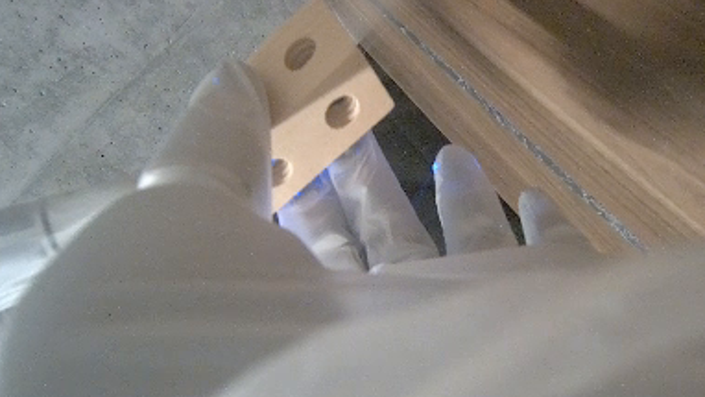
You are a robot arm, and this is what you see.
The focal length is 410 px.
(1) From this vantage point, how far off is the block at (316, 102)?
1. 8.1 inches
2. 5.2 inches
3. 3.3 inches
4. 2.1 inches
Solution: 2
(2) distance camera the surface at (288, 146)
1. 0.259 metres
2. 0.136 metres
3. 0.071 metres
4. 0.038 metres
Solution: 2
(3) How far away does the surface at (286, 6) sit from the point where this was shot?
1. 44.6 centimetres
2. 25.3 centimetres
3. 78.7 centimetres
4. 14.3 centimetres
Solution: 3
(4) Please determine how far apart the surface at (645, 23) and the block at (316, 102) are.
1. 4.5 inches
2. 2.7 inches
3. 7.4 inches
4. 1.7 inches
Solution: 1
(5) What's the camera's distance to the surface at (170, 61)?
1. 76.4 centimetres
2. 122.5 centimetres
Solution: 1
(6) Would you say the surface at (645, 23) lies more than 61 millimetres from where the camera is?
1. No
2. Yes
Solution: 2
